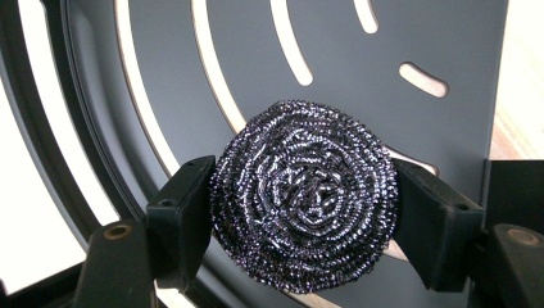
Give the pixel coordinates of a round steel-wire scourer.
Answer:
[304,193]

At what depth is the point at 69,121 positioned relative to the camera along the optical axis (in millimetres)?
146

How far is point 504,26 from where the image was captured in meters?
0.133

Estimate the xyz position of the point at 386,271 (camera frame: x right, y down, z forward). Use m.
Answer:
(0.057, 0.058, 0.137)

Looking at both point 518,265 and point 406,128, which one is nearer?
point 518,265

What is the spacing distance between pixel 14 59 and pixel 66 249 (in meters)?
0.096

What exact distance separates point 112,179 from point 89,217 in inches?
1.31

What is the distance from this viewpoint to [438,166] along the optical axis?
0.444 feet

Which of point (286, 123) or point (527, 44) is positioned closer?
point (286, 123)

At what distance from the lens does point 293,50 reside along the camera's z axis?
0.456 feet

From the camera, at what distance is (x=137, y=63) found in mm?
143

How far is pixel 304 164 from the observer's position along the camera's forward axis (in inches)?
2.69

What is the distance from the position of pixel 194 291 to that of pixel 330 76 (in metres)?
0.126

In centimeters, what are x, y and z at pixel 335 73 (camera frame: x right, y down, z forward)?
(3.2, -4.0, 13.8)

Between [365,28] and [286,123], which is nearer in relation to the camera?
[286,123]

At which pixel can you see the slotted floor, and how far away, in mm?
[257, 53], 140 mm

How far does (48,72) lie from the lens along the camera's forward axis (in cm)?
14.5

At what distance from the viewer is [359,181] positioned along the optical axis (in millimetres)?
69

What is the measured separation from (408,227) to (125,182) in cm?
13.1
